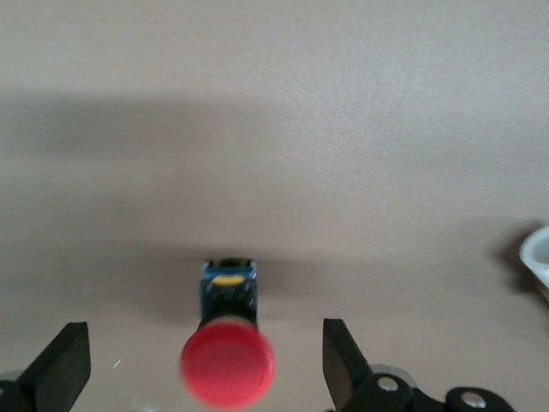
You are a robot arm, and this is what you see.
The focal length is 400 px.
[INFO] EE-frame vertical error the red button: 9 millimetres down
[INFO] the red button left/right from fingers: 8 millimetres right
